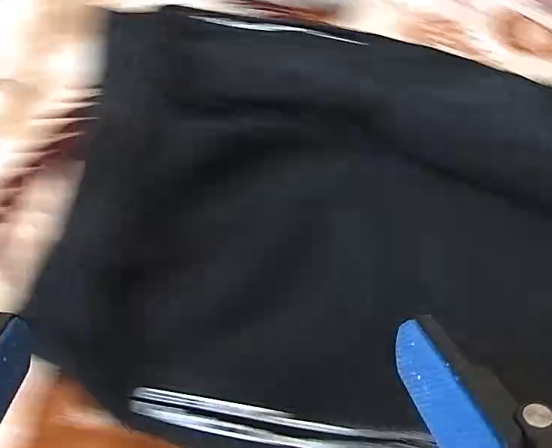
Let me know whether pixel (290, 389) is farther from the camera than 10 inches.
no
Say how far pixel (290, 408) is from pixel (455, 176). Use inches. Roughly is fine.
7 inches
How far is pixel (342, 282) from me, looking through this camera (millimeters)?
214 millimeters
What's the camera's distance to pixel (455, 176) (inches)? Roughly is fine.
11 inches
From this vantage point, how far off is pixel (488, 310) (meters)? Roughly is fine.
0.22 meters
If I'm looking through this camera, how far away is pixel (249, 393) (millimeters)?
173 millimeters
